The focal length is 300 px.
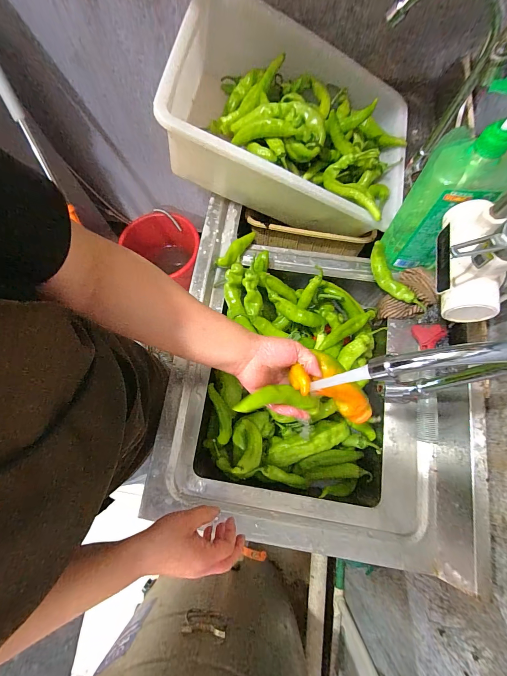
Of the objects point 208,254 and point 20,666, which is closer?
point 208,254

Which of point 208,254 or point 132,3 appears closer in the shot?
point 208,254

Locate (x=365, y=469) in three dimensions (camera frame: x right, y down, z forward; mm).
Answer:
(198, 240, 539)

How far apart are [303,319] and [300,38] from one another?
586 mm

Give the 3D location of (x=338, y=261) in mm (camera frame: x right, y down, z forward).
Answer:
(161, -145, 599)

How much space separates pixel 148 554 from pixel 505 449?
0.492 meters

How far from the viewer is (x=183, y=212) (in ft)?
4.097

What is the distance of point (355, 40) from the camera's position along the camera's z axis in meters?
0.670

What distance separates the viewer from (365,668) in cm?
69.9

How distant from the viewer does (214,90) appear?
691 mm

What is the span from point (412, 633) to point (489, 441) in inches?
16.83

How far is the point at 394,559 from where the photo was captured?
17.70 inches

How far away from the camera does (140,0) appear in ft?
2.314

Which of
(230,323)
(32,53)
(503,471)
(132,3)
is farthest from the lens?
(32,53)

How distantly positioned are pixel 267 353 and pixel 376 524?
1.106 feet

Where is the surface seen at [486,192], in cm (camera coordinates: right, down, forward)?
(29.7, -18.5, 41.0)

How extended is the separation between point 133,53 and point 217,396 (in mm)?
921

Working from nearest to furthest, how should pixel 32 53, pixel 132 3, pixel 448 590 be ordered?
pixel 448 590
pixel 132 3
pixel 32 53

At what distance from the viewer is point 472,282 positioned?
0.373 meters

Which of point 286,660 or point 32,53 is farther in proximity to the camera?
point 32,53

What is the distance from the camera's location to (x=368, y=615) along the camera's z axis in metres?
0.730

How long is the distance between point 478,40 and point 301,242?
18.88 inches

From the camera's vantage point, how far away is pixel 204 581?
2.321 feet
